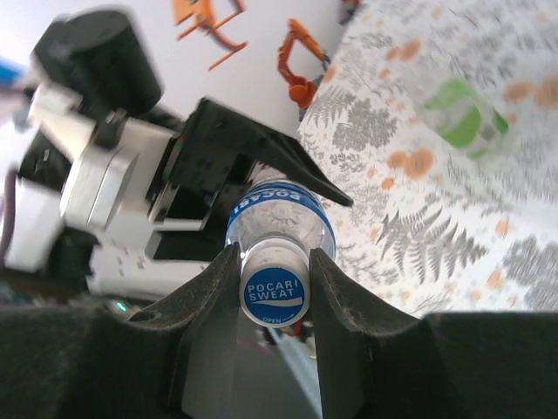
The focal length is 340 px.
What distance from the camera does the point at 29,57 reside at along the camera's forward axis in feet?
1.954

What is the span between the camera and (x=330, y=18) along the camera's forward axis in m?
0.813

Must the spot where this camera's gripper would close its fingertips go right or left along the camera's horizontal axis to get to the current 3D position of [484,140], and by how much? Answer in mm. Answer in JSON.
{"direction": "right", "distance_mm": 229}

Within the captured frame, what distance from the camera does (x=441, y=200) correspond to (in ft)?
1.474

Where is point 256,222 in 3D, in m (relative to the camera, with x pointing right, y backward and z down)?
(-0.012, -0.167, 0.007)

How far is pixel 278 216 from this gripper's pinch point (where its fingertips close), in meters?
0.024

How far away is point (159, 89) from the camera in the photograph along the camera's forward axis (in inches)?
10.49

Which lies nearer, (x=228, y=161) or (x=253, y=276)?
(x=253, y=276)

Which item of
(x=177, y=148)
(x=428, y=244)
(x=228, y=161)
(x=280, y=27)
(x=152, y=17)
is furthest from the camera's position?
(x=280, y=27)

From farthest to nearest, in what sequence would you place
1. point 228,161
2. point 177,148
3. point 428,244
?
point 428,244
point 228,161
point 177,148

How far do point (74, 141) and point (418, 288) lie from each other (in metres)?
0.409

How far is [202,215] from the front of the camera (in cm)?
27.2

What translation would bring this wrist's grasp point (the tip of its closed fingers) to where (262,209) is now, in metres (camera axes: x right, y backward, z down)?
(-0.007, -0.021, -0.019)

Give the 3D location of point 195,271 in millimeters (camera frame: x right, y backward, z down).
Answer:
(-136, -549, 102)

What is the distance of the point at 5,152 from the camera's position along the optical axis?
628 mm

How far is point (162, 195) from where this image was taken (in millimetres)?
232

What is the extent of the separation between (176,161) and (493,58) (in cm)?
45.1

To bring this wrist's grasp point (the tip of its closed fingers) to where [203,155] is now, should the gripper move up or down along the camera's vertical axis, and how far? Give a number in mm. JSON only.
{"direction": "up", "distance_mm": 54}

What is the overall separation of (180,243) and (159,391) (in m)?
0.211

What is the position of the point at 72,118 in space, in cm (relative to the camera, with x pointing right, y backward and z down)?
(-10.4, -17.0, -4.5)

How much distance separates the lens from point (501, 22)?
45.6cm

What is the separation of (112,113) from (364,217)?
0.436m

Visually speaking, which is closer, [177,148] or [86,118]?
[86,118]

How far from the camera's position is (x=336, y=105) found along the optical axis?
710 mm

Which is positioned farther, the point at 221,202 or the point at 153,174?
the point at 221,202

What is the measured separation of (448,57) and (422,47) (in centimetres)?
6.4
